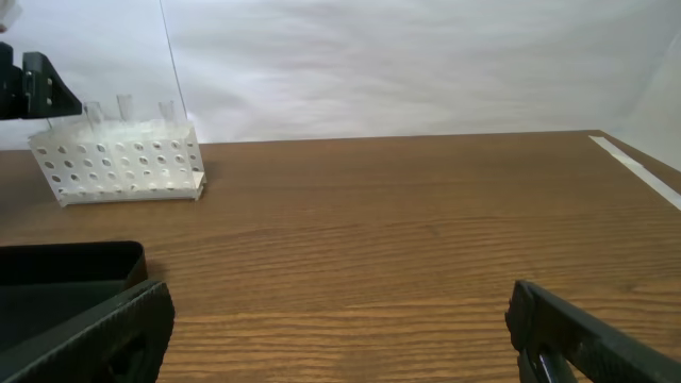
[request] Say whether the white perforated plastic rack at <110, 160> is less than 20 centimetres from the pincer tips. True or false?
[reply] false
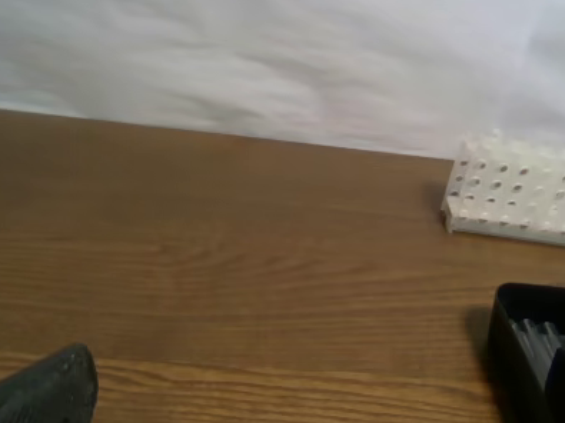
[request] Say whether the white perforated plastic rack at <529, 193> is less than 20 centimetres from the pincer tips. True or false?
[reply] false
